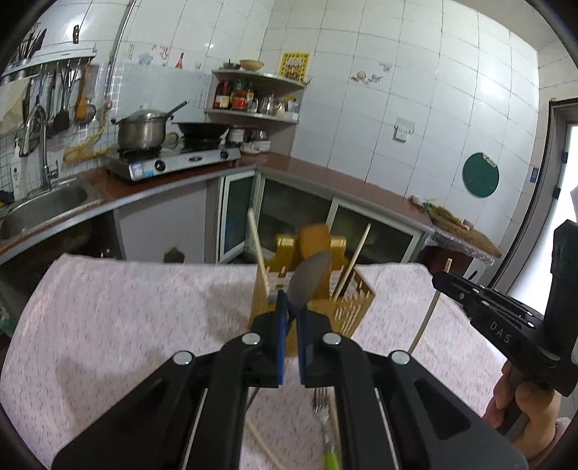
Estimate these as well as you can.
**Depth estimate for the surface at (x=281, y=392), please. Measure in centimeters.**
25

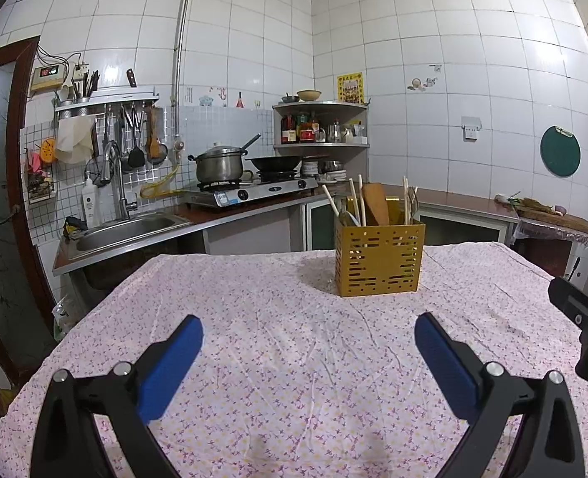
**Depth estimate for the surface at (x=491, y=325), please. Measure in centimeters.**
30

